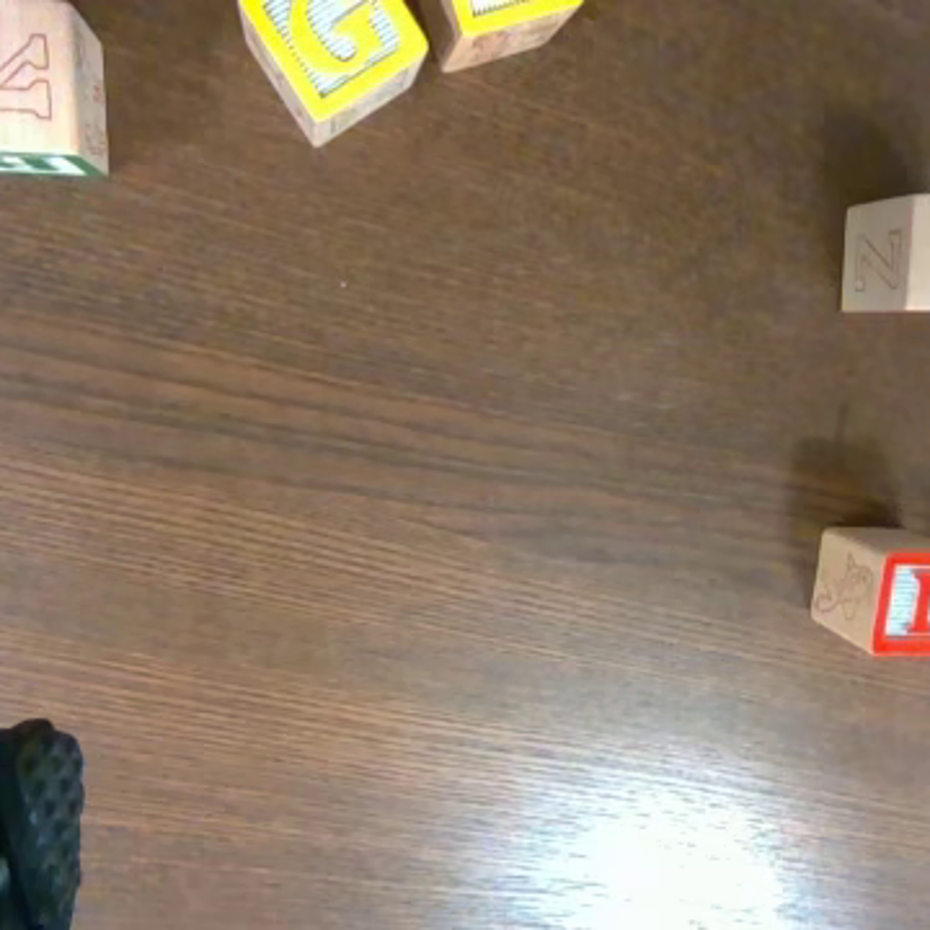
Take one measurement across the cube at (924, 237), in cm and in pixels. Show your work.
Physical size ≈ 3.0 cm
Opposite edges: (924, 195), (924, 311)
Apparent size = 311 − 195 = 116 px
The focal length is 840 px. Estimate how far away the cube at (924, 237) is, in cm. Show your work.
Depth = focal length × physical size / apparent size = 840 × 3.0 / 116 = 21.7 cm
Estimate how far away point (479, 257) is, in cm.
22.4
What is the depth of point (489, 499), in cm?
23.7
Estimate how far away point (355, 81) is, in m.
0.182
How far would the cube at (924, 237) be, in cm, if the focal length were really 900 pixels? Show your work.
Depth = focal length × physical size / apparent size = 900 × 3.0 / 116 = 23.3 cm
